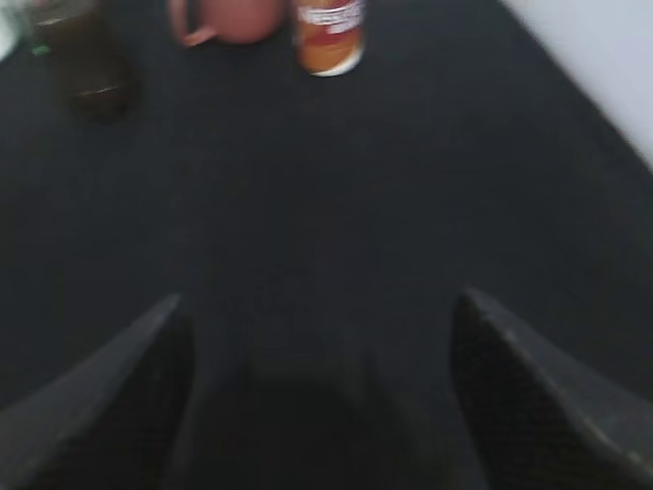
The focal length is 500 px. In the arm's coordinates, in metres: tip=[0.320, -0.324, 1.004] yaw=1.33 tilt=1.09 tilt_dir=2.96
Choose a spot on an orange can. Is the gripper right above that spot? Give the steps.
Orange can: at (330, 35)
Where the gripper would land: (359, 479)
Gap right in the image ≈ -0.001 m
Gap up in the image ≈ 0.310 m
Image right, in the arm's axes = (cos(yaw), sin(yaw)) = (cos(1.33), sin(1.33)) = (0.238, 0.971)
Image up, in the arm's axes = (-sin(yaw), cos(yaw)) = (-0.971, 0.238)
Move = gap right * image right + gap up * image up = -0.001 * (0.238, 0.971) + 0.310 * (-0.971, 0.238) = (-0.301, 0.073) m
New position = tip + move = (0.320, -0.324) + (-0.301, 0.073) = (0.019, -0.251) m
Length of the move = sqrt((-0.301)^2 + 0.073^2) = 0.310 m
Lined up (within 0.02 m)? 0.310 >= 0.02, so no
